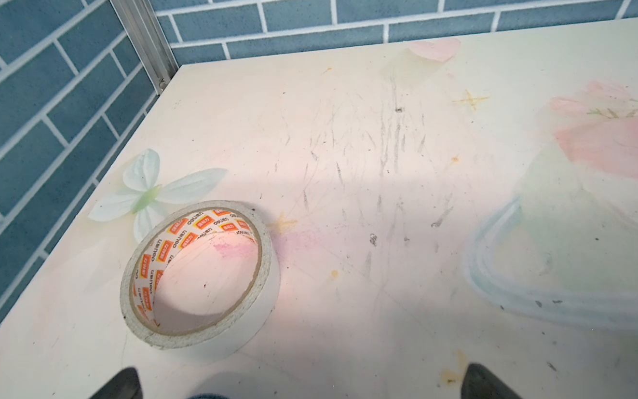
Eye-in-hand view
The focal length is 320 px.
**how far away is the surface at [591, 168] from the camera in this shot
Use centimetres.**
23.3

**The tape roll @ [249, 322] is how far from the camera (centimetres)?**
17.5

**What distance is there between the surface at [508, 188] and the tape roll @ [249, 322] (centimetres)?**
18.8

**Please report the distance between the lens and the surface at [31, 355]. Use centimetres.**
19.3

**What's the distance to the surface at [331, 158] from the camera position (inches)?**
10.7

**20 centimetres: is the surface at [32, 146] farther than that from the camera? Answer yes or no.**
yes

